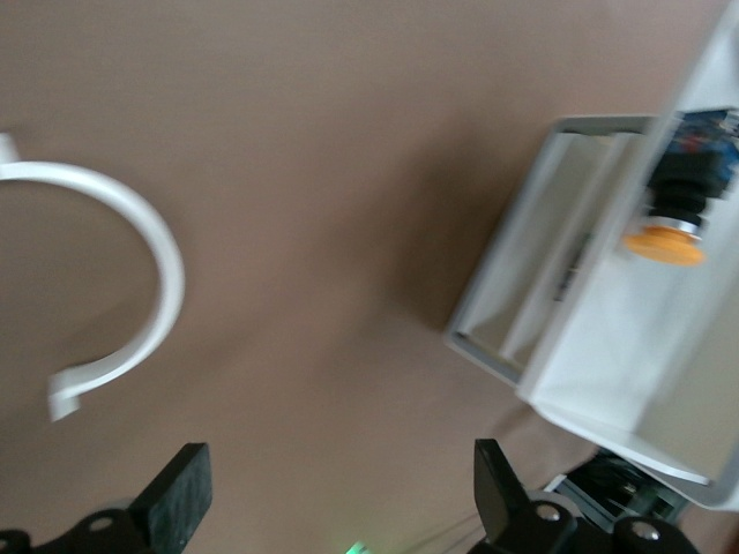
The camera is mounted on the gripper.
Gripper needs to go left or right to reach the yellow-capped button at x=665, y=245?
right

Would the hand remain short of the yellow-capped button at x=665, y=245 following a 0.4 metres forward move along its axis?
No.

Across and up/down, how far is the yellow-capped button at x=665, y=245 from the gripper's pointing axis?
Right by 0.215 metres, up by 0.075 metres.

